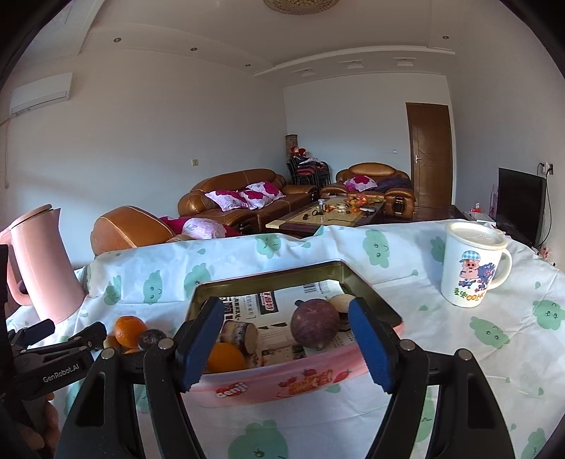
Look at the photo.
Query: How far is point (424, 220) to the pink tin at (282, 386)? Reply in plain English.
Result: The actual distance between point (424, 220) and the pink tin at (282, 386) is close to 367 cm.
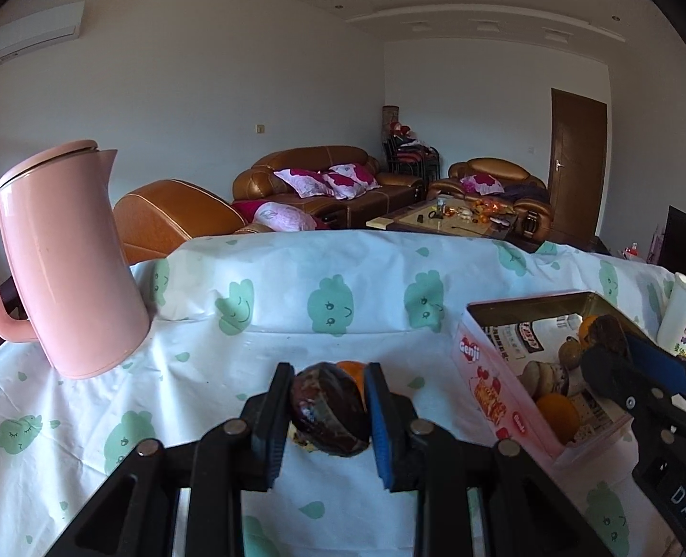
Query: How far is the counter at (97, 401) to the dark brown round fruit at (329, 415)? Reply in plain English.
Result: The actual distance between the counter at (97, 401) and the dark brown round fruit at (329, 415) is close to 23 cm.
